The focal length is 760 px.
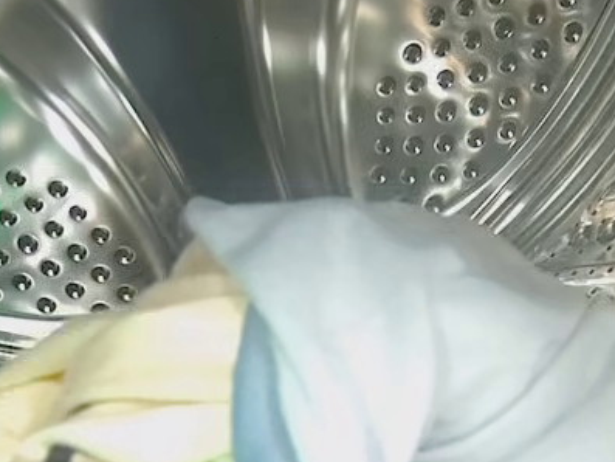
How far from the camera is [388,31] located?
13.03 inches

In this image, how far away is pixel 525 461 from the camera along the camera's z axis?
0.087 meters

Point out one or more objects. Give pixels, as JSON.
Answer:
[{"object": "bunched clothes", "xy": [485, 411]}]

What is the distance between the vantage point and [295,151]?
33.7cm

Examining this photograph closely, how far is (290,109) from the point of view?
0.330 metres

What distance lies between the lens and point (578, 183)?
319 millimetres

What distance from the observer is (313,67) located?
0.327 meters
